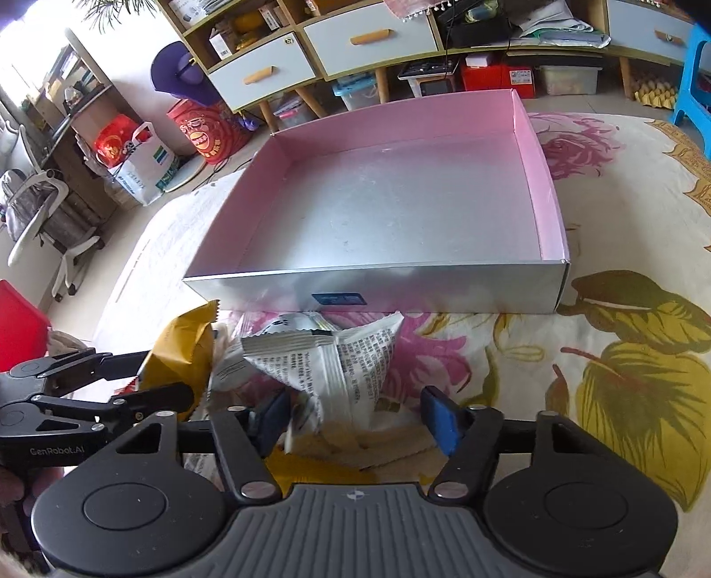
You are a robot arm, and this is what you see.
What's the spatial distance between the white printed packet at (338, 365) and the yellow packet at (182, 356) (mm)? Reply in plain English.
=> Approximately 105mm.
If I'm looking through this camera, how far away is the yellow packet at (182, 356) (mm)? Reply in plain English.
=> 172mm.
Which is the closer of the two, the spot at (156, 116) or the white printed packet at (338, 365)? Reply in plain English.
=> That's the white printed packet at (338, 365).
Work out how much farther the spot at (398, 73) lies from the camera than the spot at (604, 130) does. In mm, please. Reply in plain English.
=> It's 657mm deeper.
